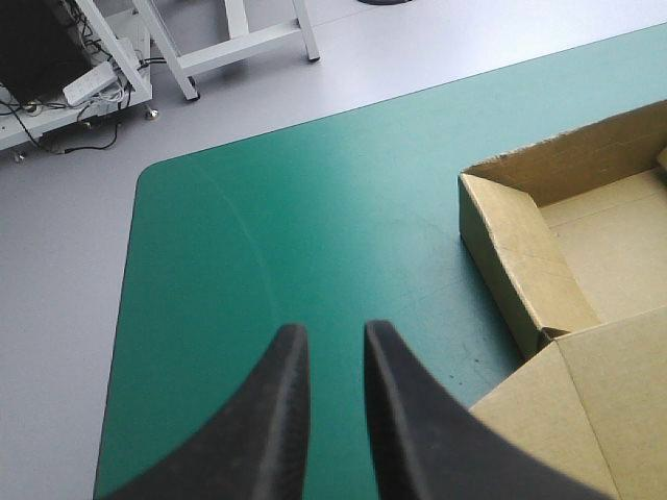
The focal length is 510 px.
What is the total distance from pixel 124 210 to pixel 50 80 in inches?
34.80

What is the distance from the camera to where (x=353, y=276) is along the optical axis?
0.61 metres

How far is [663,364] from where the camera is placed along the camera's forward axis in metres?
0.34

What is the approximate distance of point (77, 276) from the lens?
2.19 metres

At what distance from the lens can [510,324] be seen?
1.674ft

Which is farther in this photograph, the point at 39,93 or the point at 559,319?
the point at 39,93

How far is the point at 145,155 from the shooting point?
2.59 meters

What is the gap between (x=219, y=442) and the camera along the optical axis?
0.237 ft

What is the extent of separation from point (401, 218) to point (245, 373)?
26.2cm

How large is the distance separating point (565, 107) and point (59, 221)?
234.0 cm

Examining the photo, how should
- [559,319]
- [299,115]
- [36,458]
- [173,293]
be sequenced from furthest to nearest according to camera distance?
[299,115] > [36,458] > [173,293] > [559,319]

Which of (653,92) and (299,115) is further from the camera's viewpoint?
(299,115)

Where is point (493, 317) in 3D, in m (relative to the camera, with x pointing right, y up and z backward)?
(0.170, -0.097, -0.539)

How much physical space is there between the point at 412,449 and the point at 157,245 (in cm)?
68.2

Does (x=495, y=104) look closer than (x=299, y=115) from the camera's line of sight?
Yes

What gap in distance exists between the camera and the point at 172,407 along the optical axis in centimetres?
55.3

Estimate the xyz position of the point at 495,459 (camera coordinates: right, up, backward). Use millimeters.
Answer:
(21, -30, -66)

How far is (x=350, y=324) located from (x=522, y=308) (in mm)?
190

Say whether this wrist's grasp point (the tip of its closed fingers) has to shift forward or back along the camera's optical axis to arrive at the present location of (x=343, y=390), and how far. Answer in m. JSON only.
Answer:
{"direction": "forward", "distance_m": 0.404}

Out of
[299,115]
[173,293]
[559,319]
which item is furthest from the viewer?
[299,115]

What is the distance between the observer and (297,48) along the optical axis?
2863 millimetres

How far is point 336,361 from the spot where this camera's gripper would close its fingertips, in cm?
44.0

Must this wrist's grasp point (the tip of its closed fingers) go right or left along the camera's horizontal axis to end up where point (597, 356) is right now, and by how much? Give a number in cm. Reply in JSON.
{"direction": "right", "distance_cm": 18.1}

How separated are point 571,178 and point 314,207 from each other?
0.31 meters

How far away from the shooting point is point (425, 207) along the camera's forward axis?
647 mm

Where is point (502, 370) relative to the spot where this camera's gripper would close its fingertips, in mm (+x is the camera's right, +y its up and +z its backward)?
(166, -110, -384)

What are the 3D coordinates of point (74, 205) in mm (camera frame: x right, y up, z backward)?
(-1215, 89, -2473)
